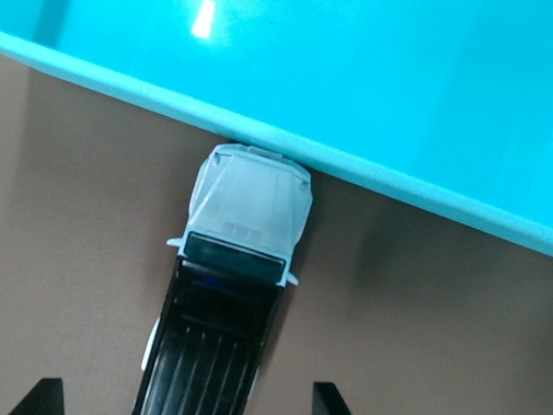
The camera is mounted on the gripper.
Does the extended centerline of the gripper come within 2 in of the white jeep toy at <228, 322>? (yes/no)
Yes.
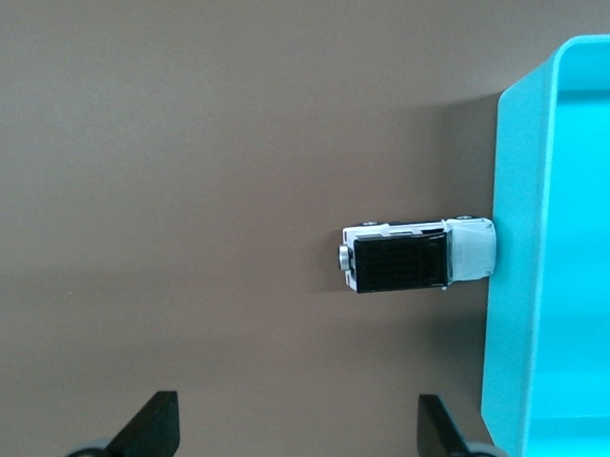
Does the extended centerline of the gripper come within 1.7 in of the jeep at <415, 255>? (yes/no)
No.
